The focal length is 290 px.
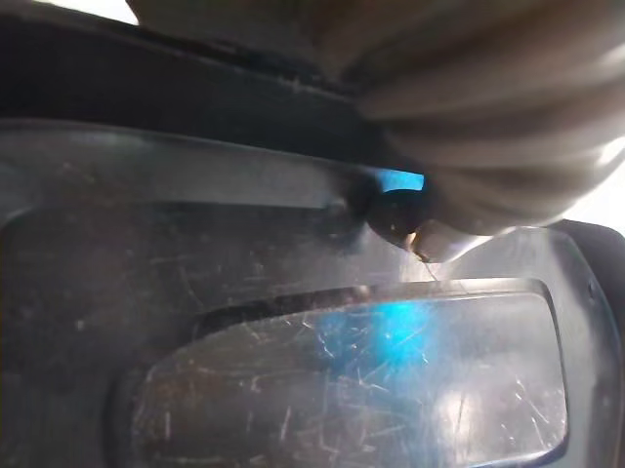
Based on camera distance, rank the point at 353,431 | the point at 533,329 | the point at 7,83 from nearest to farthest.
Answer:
the point at 7,83 → the point at 353,431 → the point at 533,329

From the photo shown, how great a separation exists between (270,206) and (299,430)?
0.223 feet

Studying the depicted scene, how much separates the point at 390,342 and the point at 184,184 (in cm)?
8.0

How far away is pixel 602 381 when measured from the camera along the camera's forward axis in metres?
0.13

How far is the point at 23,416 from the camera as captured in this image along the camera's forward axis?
0.227 ft

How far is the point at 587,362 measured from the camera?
127 mm

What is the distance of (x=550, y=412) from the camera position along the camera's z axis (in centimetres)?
11.5

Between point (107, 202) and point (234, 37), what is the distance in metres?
0.06

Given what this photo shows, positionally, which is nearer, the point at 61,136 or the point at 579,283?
the point at 61,136

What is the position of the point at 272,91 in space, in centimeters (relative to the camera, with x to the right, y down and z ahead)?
(-1.3, -4.1, 7.9)

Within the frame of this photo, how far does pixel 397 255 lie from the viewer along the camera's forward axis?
10.1cm

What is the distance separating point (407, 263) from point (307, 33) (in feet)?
0.24

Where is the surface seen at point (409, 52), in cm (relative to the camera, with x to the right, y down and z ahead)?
(1.4, -3.0, 4.6)

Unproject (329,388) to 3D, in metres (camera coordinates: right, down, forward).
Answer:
(0.003, 0.044, 0.090)

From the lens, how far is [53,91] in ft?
0.23

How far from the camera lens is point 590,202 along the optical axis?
14.1 cm

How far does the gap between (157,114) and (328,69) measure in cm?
5.1

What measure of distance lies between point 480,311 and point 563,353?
49mm

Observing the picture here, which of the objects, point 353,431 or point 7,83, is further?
point 353,431

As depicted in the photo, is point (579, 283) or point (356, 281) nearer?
point (356, 281)

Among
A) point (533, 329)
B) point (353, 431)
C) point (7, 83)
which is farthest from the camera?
point (533, 329)

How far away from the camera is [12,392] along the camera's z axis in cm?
6.9

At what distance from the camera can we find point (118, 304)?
0.261ft
